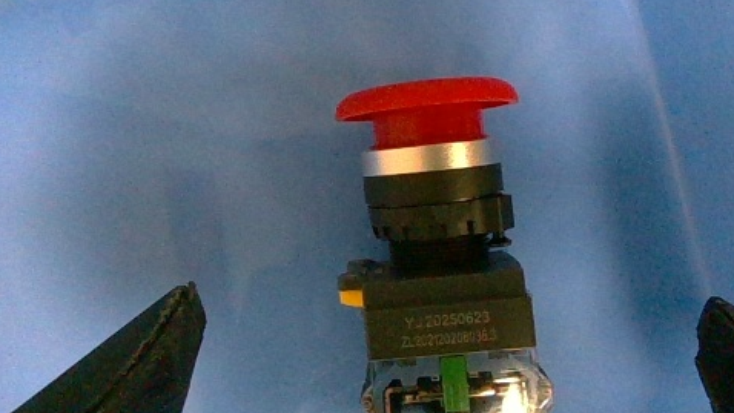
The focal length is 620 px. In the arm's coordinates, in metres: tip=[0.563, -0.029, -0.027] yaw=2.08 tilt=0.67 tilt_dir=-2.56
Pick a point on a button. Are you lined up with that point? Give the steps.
Button: pixel (439, 294)
Spot straight below the gripper: (435, 287)
Offset right in the picture: about 0.002 m
Offset up in the picture: about -0.001 m
Picture right, in the arm's axes = (cos(yaw), sin(yaw)) = (cos(2.08), sin(2.08)) = (-0.487, 0.873)
Picture up, in the arm's axes = (-sin(yaw), cos(yaw)) = (-0.873, -0.487)
Move = offset right * picture right + offset up * picture up = 0.002 * (-0.487, 0.873) + (-0.001) * (-0.873, -0.487) = (0.000, 0.002) m
Goal = tip + move = (0.563, -0.029) + (0.000, 0.002) = (0.563, -0.027) m
Length of the move = sqrt(0.000^2 + 0.002^2) = 0.002 m
Lined up (within 0.02 m)? 0.002 < 0.02, so yes
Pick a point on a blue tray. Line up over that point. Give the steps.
Blue tray: pixel (662, 16)
Spot straight below the gripper: (435, 287)
Offset right in the picture: about 0.052 m
Offset up in the picture: about 0.060 m
Picture right, in the arm's axes = (cos(yaw), sin(yaw)) = (cos(2.08), sin(2.08)) = (-0.487, 0.873)
Picture up, in the arm's axes = (-sin(yaw), cos(yaw)) = (-0.873, -0.487)
Move = offset right * picture right + offset up * picture up = 0.052 * (-0.487, 0.873) + 0.060 * (-0.873, -0.487) = (-0.078, 0.016) m
Goal = tip + move = (0.563, -0.029) + (-0.078, 0.016) = (0.485, -0.013) m
Length of the move = sqrt((-0.078)^2 + 0.016^2) = 0.080 m
Lined up to begin with (within 0.02 m)? 0.080 >= 0.02, so no
